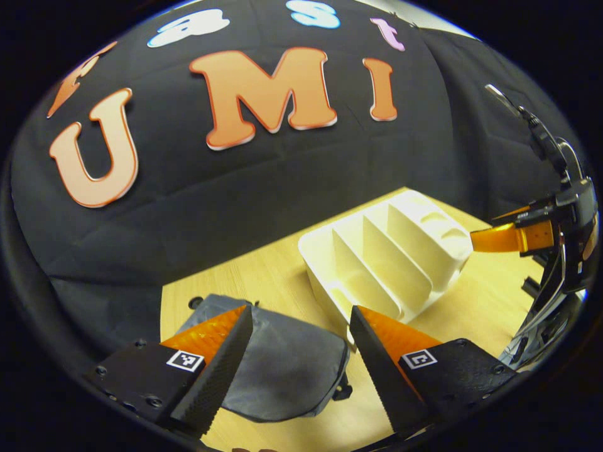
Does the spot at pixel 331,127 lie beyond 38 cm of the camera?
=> yes
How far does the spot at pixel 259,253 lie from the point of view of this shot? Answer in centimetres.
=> 67.4 cm
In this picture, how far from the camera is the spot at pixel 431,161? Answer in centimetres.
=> 76.5 cm
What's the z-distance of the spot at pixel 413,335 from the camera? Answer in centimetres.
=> 8.4 cm
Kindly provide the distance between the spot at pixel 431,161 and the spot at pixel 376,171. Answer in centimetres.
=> 33.7 cm
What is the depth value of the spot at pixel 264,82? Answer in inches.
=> 14.7 in
